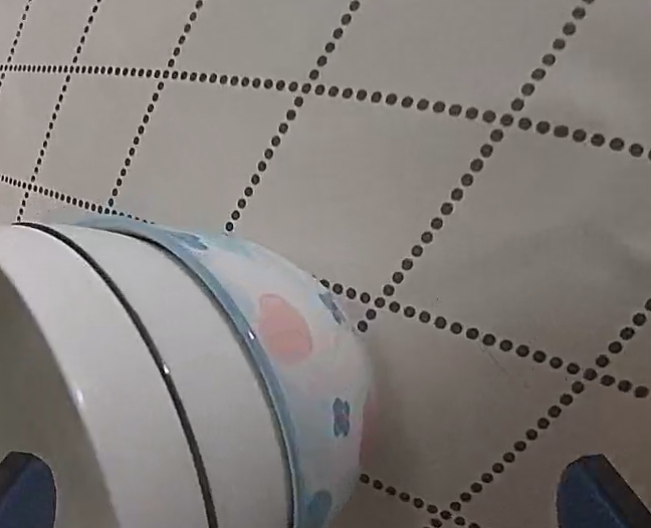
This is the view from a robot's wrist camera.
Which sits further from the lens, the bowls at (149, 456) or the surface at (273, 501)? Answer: surface at (273, 501)
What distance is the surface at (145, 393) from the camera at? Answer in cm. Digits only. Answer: 9.6
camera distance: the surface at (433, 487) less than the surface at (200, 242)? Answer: No.
